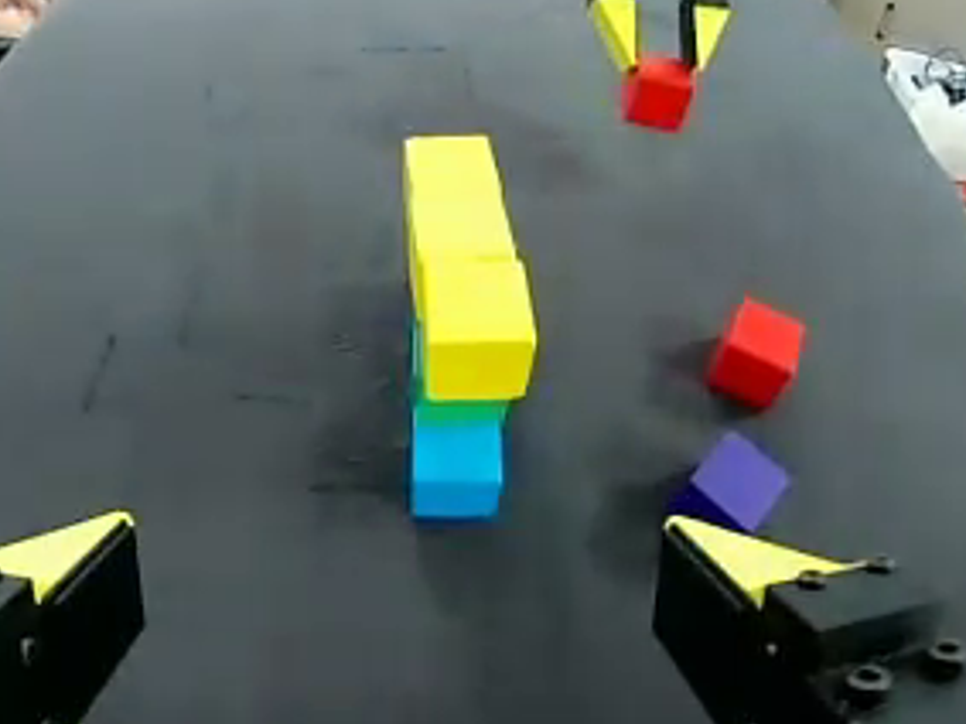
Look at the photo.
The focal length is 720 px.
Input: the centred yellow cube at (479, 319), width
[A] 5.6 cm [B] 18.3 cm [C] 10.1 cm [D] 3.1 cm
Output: [D]
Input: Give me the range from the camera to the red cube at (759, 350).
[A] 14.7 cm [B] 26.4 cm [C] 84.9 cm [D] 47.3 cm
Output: [B]
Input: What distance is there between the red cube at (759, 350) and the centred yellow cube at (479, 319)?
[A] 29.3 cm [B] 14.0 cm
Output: [B]
